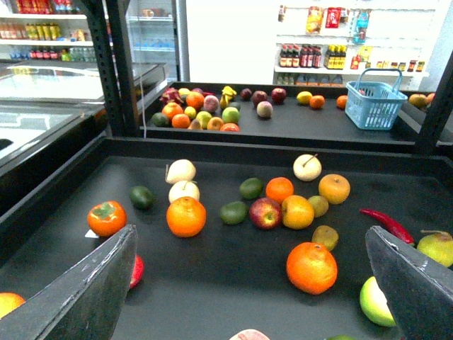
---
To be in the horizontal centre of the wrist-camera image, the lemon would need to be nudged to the left.
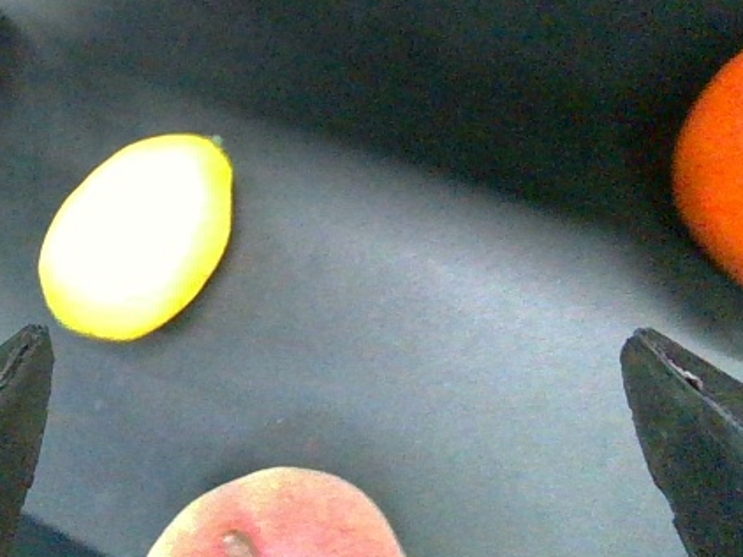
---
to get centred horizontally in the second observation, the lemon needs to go right.
